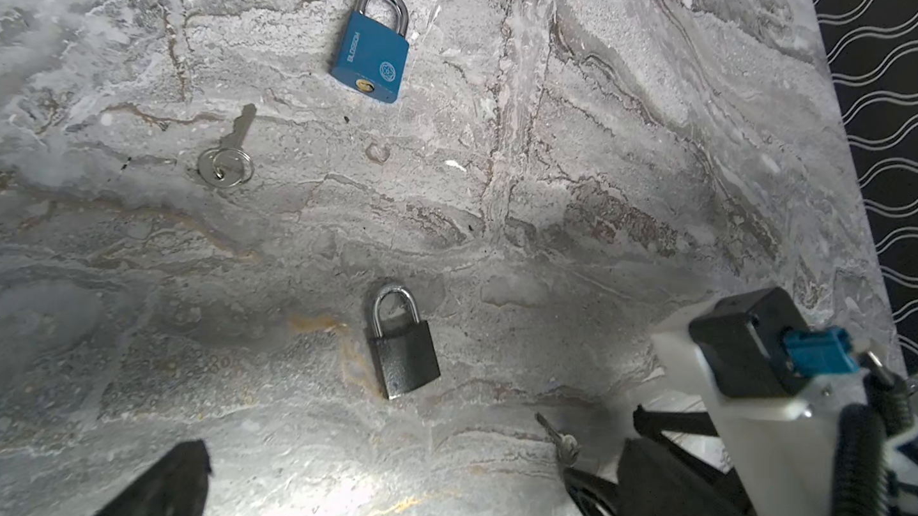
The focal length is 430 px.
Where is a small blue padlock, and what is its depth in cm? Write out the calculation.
Position in the image: (369, 63)
Opposite edges: (345, 31), (407, 52)
Apparent span = √((407 − 345)² + (52 − 31)²) = 65 px
Real span ≈ 3.5 cm
Distance = focal length × real span / apparent span = 430 × 3.5 / 65 = 23.2 cm
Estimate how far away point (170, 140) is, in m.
0.194
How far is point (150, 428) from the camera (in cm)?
17.3
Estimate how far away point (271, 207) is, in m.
0.209
